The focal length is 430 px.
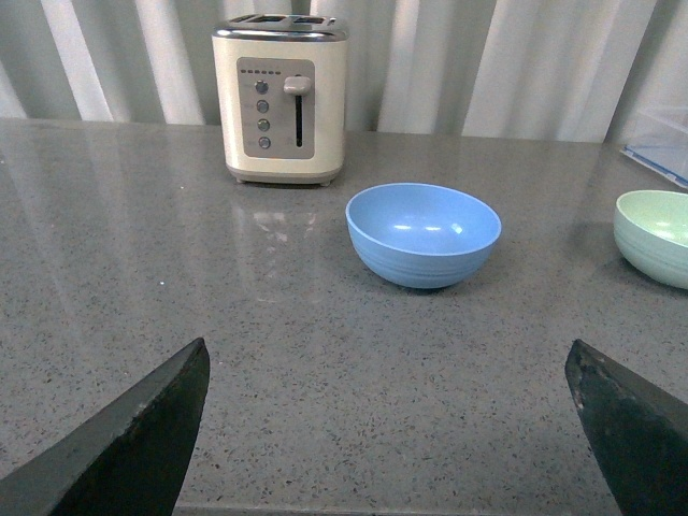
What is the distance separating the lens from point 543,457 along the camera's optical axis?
0.245 m

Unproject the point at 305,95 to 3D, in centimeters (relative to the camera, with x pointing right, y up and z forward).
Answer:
(-4.2, 18.9, 47.7)

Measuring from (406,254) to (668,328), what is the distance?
0.225 meters

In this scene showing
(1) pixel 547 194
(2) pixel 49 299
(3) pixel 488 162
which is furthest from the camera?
(3) pixel 488 162

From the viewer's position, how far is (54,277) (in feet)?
1.233

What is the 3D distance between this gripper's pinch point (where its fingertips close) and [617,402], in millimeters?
49

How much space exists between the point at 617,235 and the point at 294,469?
0.368 metres

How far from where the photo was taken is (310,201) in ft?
1.713

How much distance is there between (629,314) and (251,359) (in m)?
0.313

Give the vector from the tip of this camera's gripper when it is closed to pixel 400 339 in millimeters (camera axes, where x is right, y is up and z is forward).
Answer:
(34, -35, 222)

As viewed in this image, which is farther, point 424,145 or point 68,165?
point 424,145

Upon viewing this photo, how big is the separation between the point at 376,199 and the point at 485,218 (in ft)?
0.343

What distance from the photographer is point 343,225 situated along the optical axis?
475 millimetres

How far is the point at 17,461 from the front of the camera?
0.232 meters

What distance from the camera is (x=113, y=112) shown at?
2.544 feet

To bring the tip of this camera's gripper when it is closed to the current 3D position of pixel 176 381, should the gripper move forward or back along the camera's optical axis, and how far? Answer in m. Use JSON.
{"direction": "back", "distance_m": 0.019}

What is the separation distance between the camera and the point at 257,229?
1.509 ft

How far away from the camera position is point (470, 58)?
0.731 m

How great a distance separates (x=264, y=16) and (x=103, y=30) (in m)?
0.316

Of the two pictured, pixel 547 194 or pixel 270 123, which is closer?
pixel 270 123

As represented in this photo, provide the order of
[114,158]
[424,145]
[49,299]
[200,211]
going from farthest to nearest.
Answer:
[424,145]
[114,158]
[200,211]
[49,299]

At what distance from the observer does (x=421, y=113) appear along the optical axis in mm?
771

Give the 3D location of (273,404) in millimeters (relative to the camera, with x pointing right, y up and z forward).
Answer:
(-44, -88, 270)

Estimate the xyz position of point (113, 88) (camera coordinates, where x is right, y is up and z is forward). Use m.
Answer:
(-0.412, 0.314, 0.761)

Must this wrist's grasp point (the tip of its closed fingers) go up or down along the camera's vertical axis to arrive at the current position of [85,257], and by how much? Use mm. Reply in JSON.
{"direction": "up", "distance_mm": 28}

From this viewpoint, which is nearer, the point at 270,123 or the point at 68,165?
the point at 270,123
